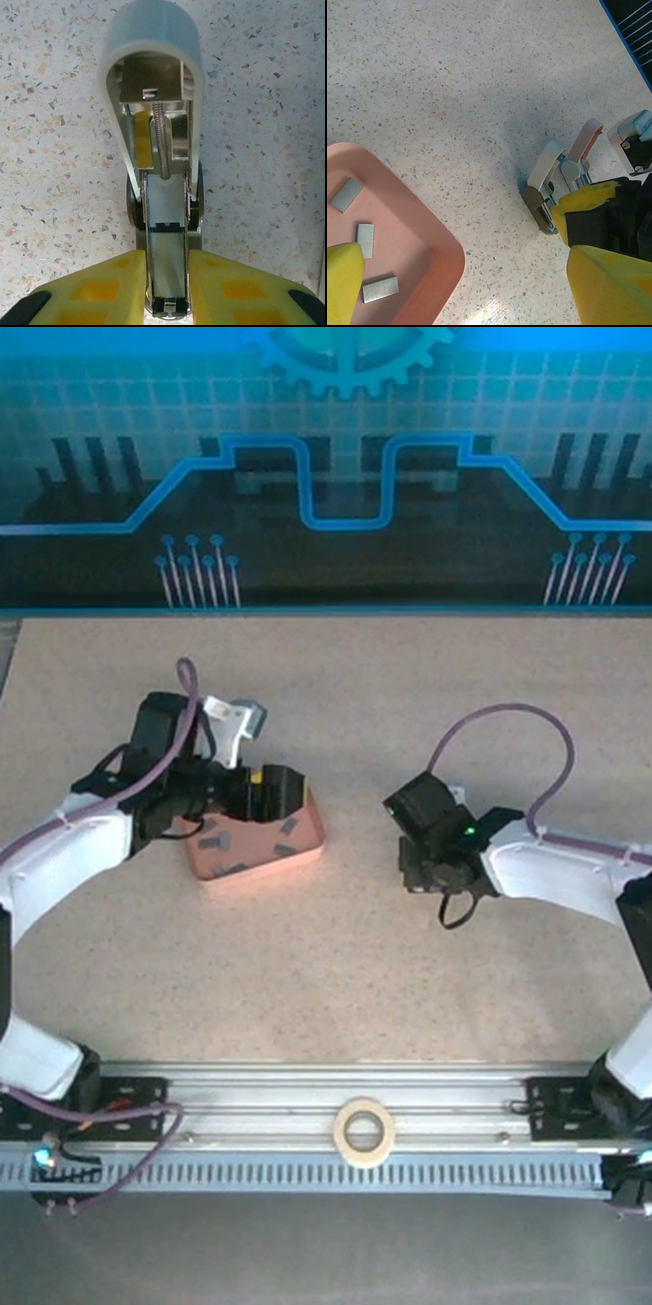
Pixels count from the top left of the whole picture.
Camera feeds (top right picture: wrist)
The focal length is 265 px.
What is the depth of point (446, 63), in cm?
30.3
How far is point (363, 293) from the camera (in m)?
0.188
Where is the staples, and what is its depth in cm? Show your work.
Location: (365, 240)
Opposite edges: (365, 223), (365, 259)
Span in the image = 259 - 223 = 36 px
True span ~ 2.6 cm
Distance = focal length * true span / span in the image = 265 * 2.6 / 36 = 19.1 cm
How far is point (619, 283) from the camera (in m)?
0.064
